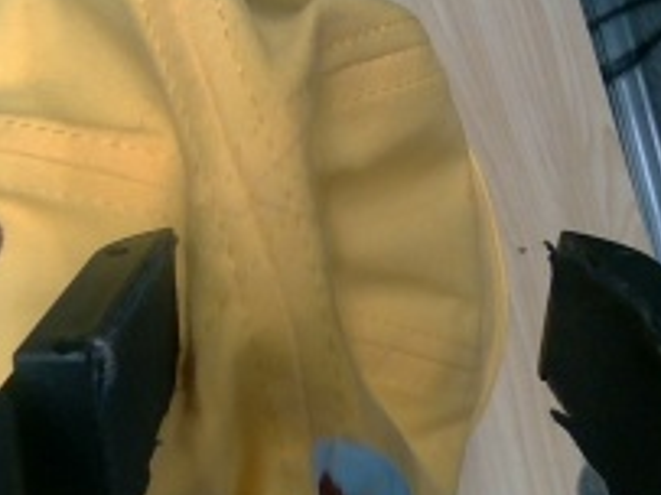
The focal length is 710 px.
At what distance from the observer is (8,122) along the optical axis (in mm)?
115

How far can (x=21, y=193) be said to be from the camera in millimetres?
113

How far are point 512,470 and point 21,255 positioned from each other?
38.5 cm

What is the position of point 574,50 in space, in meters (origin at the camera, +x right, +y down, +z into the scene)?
(0.172, -0.139, 0.510)

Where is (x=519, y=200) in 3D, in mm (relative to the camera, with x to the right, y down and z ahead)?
(123, -31, 471)

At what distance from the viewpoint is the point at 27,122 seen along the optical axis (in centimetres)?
11.5

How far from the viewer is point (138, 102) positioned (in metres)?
0.11

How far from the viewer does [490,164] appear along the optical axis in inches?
18.43

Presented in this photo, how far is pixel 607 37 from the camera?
1374 mm

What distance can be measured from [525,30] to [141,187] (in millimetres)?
440

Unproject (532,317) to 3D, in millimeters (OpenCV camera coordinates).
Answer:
(128, 45, 459)

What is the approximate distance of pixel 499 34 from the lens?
19.29 inches

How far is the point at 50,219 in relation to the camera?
11.3 cm

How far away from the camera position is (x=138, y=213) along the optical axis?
4.56 inches
